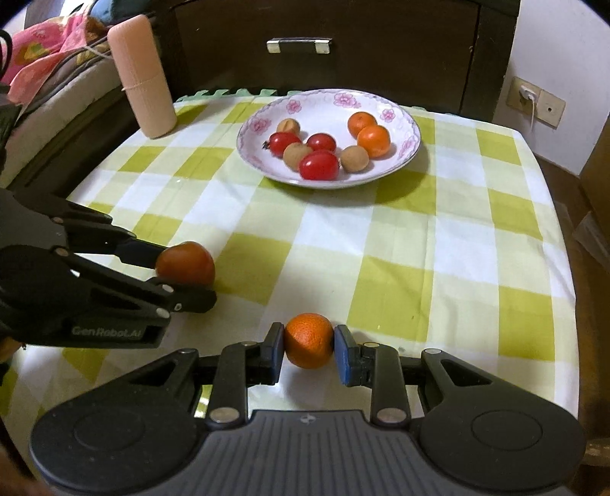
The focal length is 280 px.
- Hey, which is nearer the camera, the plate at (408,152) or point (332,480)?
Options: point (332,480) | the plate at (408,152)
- point (332,480)
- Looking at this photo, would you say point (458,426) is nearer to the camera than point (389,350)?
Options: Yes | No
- Yes
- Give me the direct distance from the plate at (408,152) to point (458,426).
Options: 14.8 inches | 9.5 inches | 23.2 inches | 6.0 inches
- 9.5 inches
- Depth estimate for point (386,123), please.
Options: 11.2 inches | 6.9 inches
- 11.2 inches
